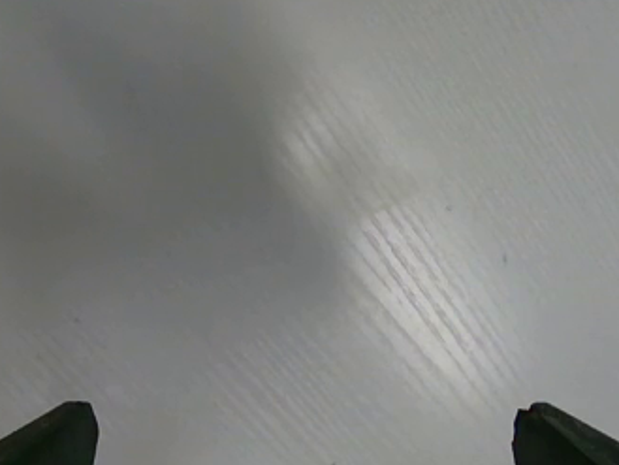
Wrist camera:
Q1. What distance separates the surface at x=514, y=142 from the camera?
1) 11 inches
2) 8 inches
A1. 1

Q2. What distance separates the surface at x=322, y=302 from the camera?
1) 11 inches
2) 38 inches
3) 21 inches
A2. 1

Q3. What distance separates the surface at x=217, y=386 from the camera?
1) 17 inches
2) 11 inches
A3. 2

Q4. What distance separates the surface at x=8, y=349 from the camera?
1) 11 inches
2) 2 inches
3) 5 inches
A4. 1

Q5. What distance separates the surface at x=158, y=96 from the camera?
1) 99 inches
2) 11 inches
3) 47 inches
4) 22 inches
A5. 2

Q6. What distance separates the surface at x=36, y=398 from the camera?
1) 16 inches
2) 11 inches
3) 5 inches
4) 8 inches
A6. 2

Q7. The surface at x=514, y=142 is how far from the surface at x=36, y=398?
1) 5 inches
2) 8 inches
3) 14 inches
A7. 2

